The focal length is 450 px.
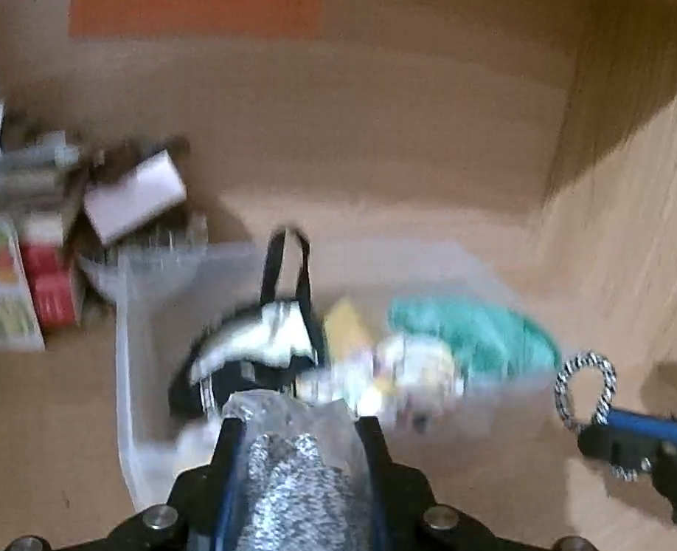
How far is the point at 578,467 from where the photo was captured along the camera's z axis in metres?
0.252

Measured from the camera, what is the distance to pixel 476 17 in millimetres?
371

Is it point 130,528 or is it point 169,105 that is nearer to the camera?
point 130,528

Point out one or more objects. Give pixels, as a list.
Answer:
- clear plastic bag [294,549]
- clear plastic bin [136,357]

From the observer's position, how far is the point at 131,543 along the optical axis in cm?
6.3

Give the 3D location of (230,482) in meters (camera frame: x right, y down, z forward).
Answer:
(-0.022, 0.043, 0.087)

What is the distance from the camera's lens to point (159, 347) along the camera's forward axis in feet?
0.931

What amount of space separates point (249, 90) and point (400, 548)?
1.145 ft

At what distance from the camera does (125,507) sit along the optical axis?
18.4 cm

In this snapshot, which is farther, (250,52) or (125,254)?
(250,52)

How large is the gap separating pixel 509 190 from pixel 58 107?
0.458 meters

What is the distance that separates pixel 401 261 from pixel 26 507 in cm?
29.0

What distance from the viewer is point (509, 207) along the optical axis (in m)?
0.503

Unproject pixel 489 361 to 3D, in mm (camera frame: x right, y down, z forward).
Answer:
(78, 43, 221)

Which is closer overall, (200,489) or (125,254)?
(200,489)

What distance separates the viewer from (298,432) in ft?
0.349

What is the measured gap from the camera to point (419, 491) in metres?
0.084

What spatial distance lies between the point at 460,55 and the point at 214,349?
13.55 inches
